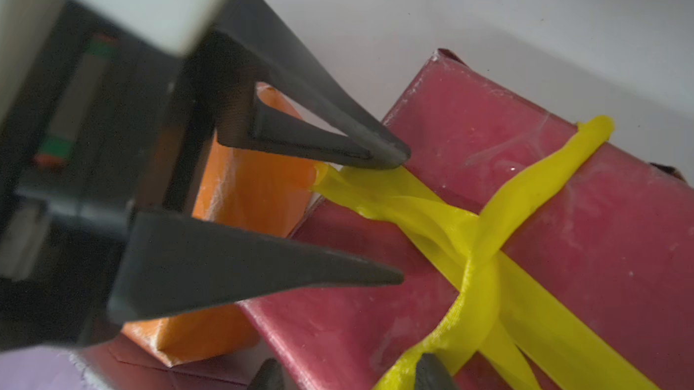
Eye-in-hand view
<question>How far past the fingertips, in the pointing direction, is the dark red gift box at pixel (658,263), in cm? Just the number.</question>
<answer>2.0</answer>
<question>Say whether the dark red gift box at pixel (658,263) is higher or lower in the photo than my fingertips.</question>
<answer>higher</answer>
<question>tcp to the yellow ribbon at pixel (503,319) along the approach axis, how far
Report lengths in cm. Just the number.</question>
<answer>1.5</answer>
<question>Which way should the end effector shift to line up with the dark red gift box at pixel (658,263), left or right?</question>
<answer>right</answer>
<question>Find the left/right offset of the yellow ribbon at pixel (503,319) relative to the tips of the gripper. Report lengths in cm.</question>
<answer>right by 5.8</answer>
